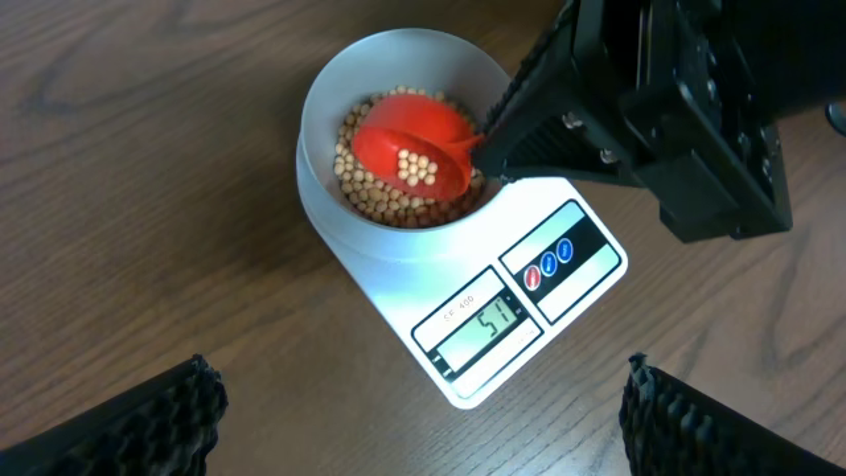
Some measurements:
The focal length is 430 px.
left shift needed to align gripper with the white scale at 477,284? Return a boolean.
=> false
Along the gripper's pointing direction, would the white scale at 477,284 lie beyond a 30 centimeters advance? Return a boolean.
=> false
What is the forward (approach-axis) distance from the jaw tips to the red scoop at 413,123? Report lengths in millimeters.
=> 133 millimeters
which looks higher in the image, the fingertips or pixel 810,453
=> the fingertips
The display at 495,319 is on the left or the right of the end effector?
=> right
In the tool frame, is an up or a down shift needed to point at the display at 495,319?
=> down
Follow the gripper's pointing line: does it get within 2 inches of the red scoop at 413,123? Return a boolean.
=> true
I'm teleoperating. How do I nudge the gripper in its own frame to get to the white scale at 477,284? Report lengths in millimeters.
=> 33 millimeters to the right, 74 millimeters down, 161 millimeters forward
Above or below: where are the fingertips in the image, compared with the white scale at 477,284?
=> below
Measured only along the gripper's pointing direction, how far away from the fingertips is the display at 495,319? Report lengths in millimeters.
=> 150 millimeters
